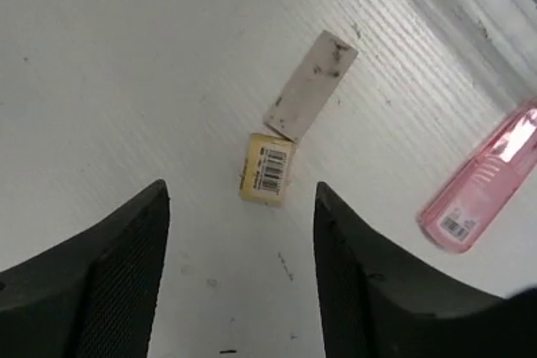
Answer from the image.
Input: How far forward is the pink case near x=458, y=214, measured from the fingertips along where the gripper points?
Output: 4.8 cm
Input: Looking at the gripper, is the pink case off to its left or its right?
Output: right
